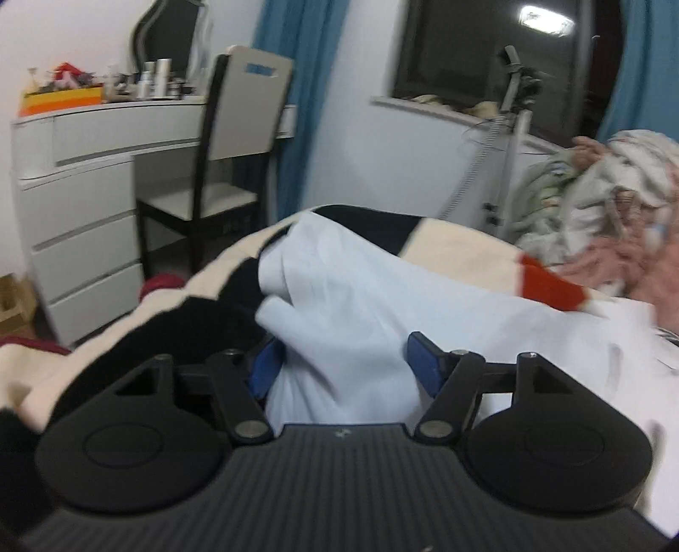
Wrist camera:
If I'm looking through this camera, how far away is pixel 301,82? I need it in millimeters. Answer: The depth is 1326 millimeters.
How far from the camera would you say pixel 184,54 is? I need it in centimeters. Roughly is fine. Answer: Pixel 184,54 sits about 96 centimeters away.
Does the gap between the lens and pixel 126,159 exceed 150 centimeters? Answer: no
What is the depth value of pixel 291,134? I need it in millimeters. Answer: 1384 millimeters.
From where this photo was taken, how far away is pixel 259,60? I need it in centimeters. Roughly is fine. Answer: 75 centimeters, roughly.
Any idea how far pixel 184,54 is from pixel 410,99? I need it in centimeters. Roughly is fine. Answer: About 104 centimeters.
